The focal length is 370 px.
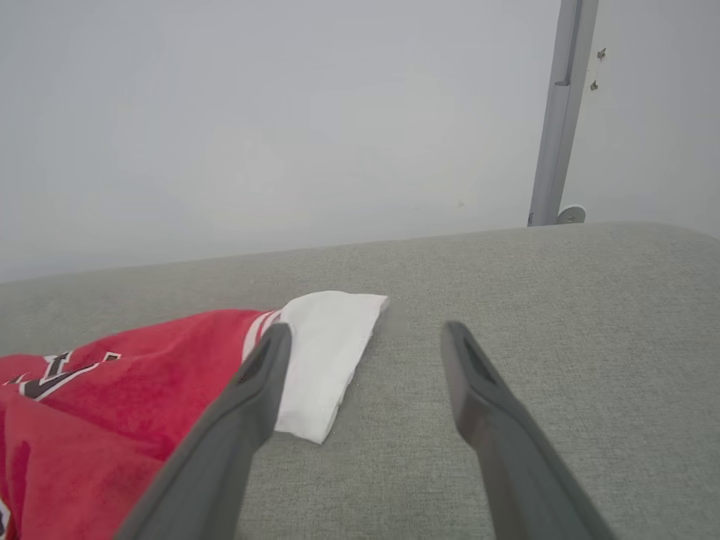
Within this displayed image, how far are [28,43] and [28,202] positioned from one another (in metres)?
0.238

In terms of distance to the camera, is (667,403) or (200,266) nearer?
(667,403)

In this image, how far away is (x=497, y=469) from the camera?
0.069m

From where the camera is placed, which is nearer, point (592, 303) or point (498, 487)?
point (498, 487)

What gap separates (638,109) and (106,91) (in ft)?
2.349

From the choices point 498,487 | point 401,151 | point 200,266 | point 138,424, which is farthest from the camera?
point 401,151

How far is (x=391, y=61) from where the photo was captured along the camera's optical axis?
44.7 cm

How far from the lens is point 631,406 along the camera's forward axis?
220 mm

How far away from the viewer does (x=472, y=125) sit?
1.595 feet

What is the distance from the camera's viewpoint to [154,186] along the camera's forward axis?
1.769 ft

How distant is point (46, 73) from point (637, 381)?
0.693 m

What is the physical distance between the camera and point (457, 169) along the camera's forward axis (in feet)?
1.704

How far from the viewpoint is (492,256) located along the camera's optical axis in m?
0.357

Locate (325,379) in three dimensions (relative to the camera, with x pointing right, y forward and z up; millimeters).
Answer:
(-22, 238, -70)

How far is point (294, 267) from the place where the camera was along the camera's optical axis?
0.388 m

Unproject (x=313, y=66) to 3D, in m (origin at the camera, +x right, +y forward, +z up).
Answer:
(-0.056, 0.450, 0.248)

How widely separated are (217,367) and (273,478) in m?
0.075
